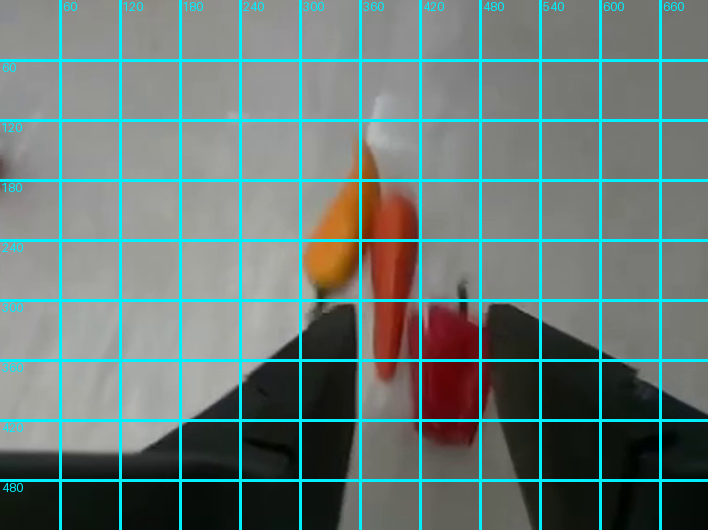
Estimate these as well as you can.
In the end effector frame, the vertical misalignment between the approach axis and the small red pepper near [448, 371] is 1.3in down.
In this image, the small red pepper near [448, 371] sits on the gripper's right.
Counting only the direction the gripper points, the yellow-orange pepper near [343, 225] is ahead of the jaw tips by 3.0in.
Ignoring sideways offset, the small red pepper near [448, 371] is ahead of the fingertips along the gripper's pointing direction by 1.6in.
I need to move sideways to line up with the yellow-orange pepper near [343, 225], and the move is 0.7in left.
